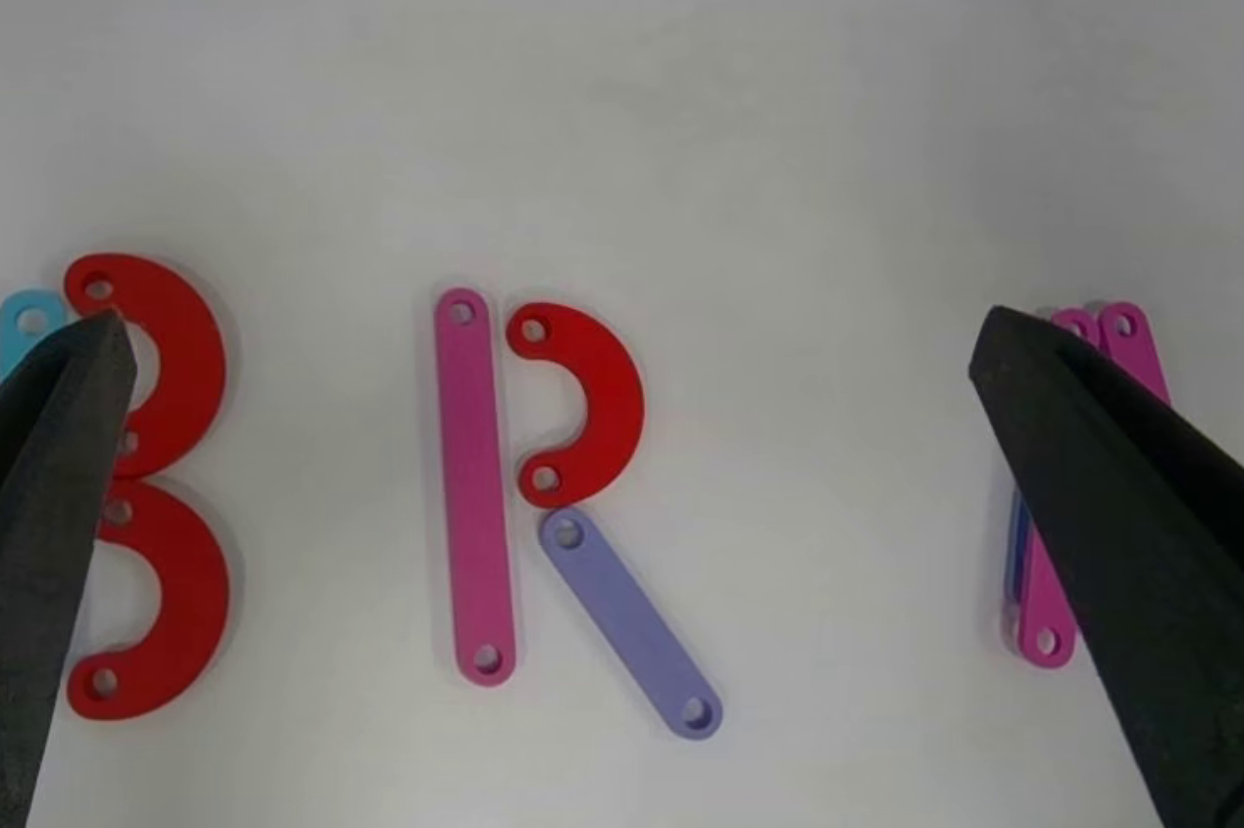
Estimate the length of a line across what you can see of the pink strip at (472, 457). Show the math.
Actual size ≈ 13.0 cm
Edge pixels: (462, 288), (487, 685)
Apparent size = sqrt((487 - 462)^2 + (685 - 288)^2) = 398 px
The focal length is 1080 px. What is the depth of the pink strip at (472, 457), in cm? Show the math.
Depth = focal length * actual size / apparent size = 1080 * 13.0 / 398 = 35.3 cm
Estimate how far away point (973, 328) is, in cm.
39.7
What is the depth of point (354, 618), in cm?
34.2
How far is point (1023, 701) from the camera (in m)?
0.372
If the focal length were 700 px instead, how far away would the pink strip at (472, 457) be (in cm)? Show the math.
Depth = focal length * actual size / apparent size = 700 * 13.0 / 398 = 22.9 cm
